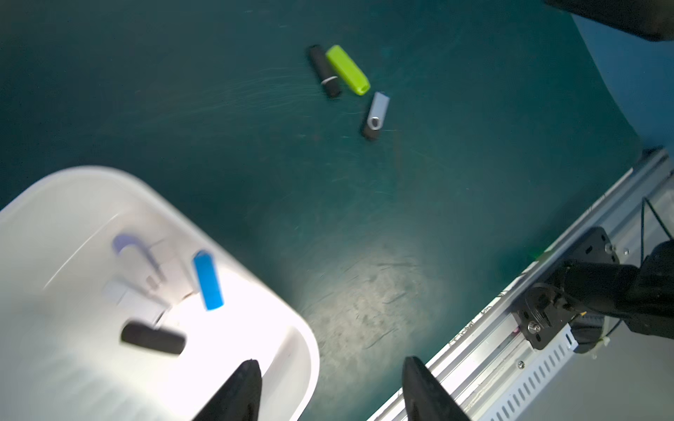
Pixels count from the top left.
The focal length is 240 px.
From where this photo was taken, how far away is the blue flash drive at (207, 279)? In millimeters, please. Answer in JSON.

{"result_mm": 229}

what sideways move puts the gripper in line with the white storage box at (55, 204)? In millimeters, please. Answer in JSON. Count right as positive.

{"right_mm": -198}

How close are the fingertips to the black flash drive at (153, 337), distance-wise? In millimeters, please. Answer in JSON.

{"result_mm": 216}

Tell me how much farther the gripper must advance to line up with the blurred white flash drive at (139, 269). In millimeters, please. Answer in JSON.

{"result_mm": 115}

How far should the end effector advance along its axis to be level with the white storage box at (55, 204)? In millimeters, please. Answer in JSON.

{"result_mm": 92}

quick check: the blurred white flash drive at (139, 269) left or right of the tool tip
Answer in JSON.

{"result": "left"}

